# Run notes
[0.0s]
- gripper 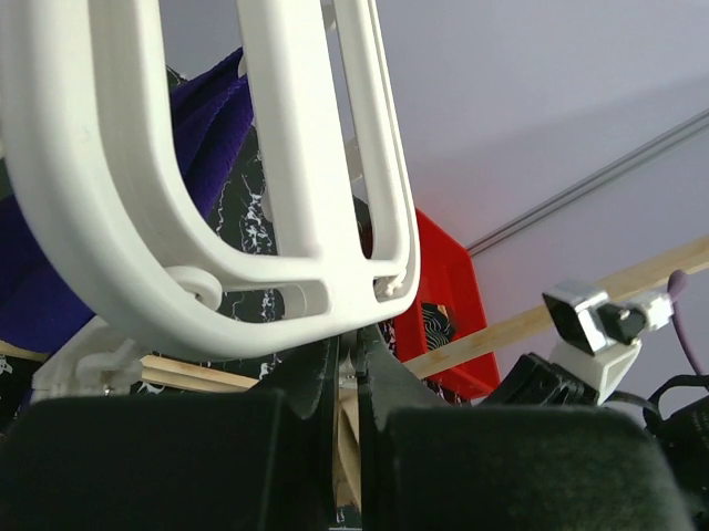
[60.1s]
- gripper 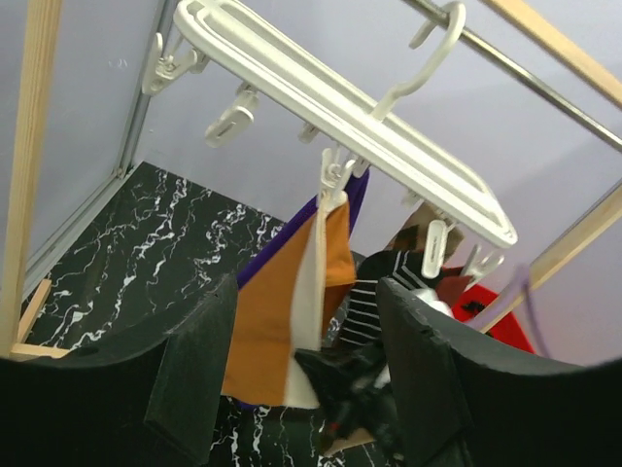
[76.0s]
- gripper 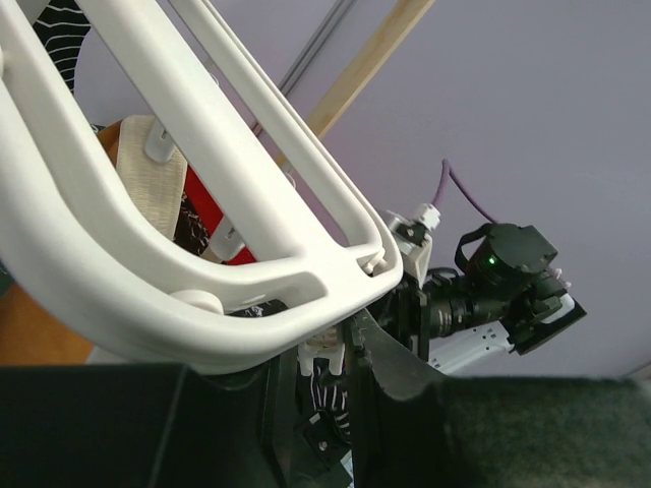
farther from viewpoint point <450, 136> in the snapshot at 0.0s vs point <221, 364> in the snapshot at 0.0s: point <450, 136> in the snapshot at 0.0s
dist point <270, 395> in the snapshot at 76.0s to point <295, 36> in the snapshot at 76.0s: 1.067 metres
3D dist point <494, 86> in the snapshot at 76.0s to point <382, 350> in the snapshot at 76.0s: 0.867 metres
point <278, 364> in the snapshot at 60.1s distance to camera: 0.403 metres
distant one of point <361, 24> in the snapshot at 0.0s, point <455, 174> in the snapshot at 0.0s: point <455, 174> in the snapshot at 0.0s
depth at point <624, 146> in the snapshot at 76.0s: 0.706 metres
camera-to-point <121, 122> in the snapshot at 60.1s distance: 0.812 metres
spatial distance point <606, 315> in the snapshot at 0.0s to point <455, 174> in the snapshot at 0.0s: 0.794 metres
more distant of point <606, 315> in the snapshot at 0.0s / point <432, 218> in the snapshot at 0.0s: point <432, 218> in the snapshot at 0.0s
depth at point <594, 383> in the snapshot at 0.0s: 0.265 metres
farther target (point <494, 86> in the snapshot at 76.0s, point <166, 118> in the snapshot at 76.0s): point <494, 86> in the snapshot at 76.0s
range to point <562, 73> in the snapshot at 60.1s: 0.858 metres
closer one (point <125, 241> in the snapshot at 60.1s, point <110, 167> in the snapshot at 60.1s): point <125, 241> in the snapshot at 60.1s
